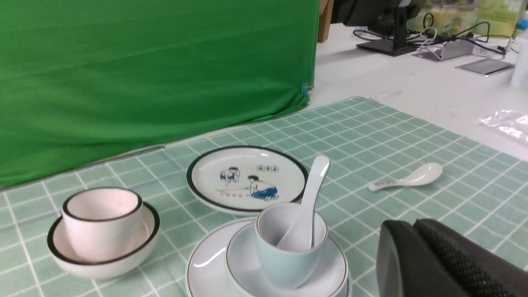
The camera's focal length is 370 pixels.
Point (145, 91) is 10.0 centimetres above the table.
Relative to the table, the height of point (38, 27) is 21.2 centimetres.
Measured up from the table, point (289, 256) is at 8.6 centimetres.
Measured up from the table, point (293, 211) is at 8.8 centimetres.
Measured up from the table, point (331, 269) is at 1.6 centimetres.
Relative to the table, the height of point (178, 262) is 0.0 centimetres.
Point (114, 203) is 6.7 centimetres above the table.
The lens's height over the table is 33.9 centimetres.
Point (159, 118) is 4.7 centimetres above the table.
